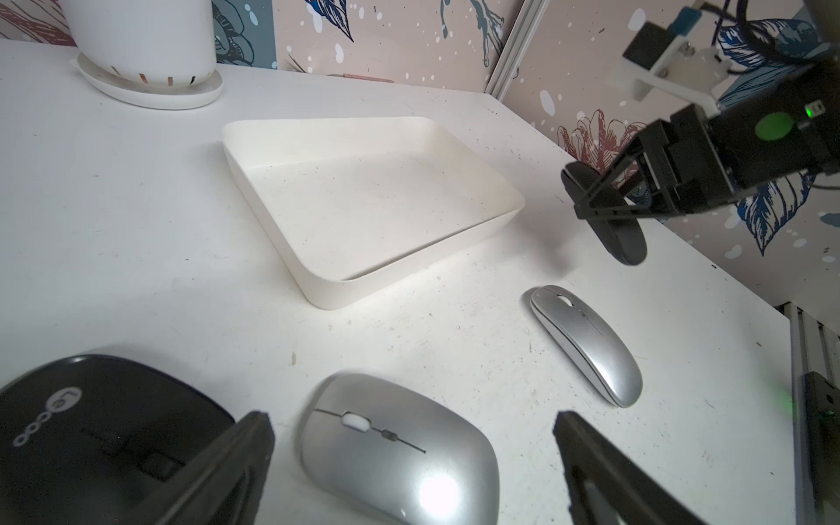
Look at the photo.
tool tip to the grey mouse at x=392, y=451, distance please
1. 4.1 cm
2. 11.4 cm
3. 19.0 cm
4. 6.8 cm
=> 4
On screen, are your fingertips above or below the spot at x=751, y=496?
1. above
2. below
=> 1
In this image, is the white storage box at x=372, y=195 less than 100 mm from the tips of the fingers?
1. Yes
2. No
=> 2
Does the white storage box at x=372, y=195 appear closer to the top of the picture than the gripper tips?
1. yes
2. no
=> 1
